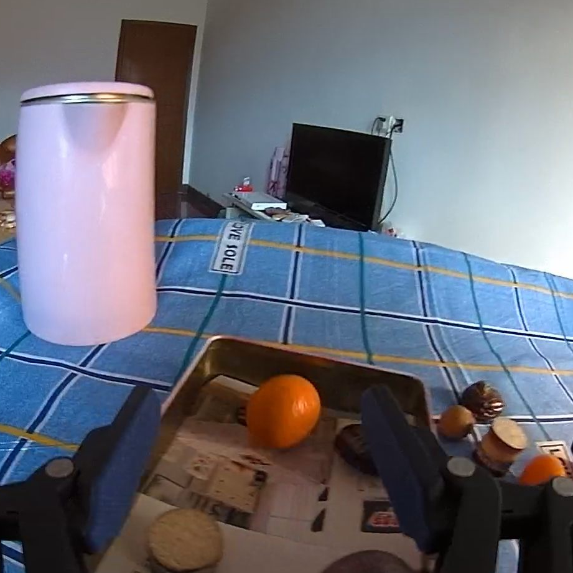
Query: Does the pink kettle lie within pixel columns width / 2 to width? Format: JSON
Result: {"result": "no"}
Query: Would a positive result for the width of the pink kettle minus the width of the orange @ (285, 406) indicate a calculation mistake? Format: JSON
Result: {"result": "no"}
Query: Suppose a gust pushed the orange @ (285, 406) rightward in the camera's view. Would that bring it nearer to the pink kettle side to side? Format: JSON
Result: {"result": "no"}
